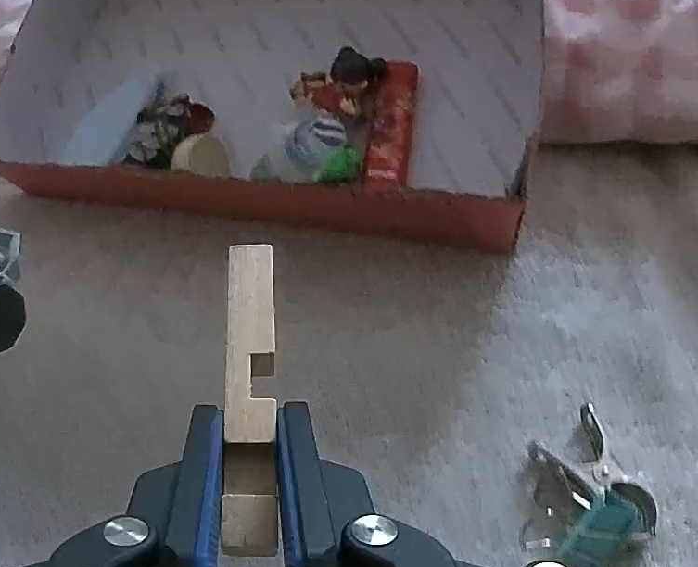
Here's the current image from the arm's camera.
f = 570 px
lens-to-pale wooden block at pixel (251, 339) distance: 130 mm
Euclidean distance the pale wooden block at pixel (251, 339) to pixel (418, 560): 71 mm
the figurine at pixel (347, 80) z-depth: 254 mm
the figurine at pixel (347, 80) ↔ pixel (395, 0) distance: 68 mm
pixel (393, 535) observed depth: 79 mm
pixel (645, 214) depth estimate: 240 mm
